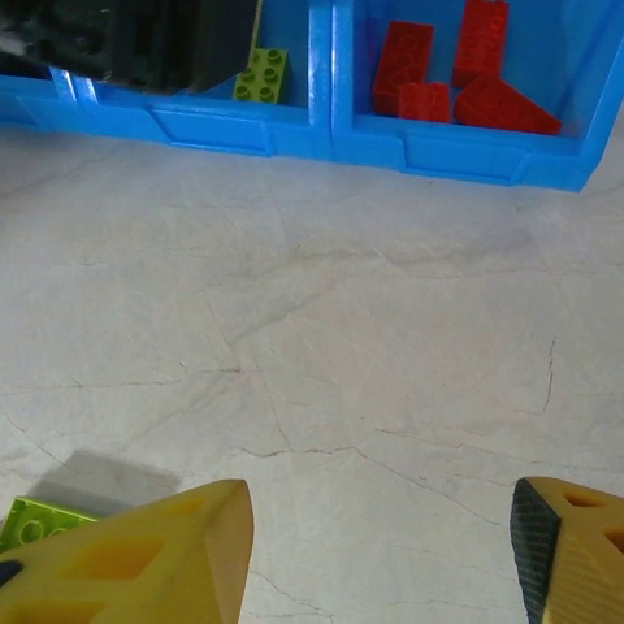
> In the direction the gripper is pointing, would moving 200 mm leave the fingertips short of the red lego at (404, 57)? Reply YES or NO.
YES
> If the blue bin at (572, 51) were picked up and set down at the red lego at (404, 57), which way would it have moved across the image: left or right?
Left
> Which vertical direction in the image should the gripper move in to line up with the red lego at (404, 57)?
Up
